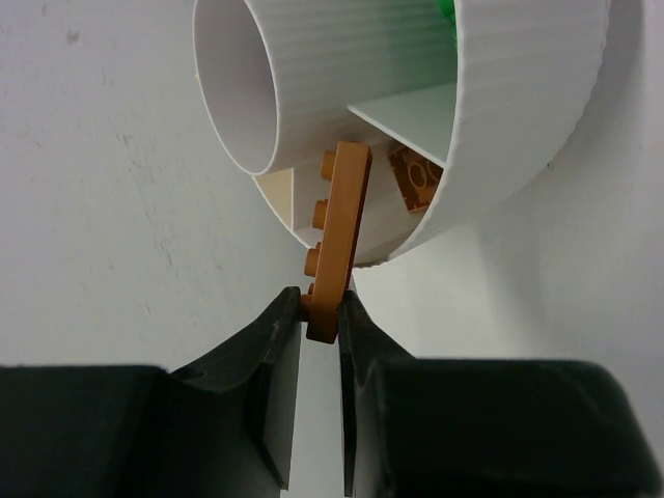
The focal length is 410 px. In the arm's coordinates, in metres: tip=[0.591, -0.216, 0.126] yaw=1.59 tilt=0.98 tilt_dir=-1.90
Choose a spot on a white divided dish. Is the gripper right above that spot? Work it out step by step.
White divided dish: pixel (301, 77)
Spot straight below the gripper: (506, 212)
Gap right in the picture ≈ -0.009 m
Gap up in the picture ≈ 0.074 m
Picture right, in the arm's axes = (cos(yaw), sin(yaw)) = (cos(1.59), sin(1.59)) = (-0.019, 1.000)
Picture up, in the arm's axes = (-sin(yaw), cos(yaw)) = (-1.000, -0.019)
Move = gap right · picture right + gap up · picture up = -0.009 · (-0.019, 1.000) + 0.074 · (-1.000, -0.019) = (-0.074, -0.010) m
Target = tip + move = (0.591, -0.216) + (-0.074, -0.010) = (0.517, -0.226) m
Distance to move = √((-0.074)² + (-0.010)²) = 0.075 m
Lined up (within 0.02 m)? 0.075 ≥ 0.02, so no
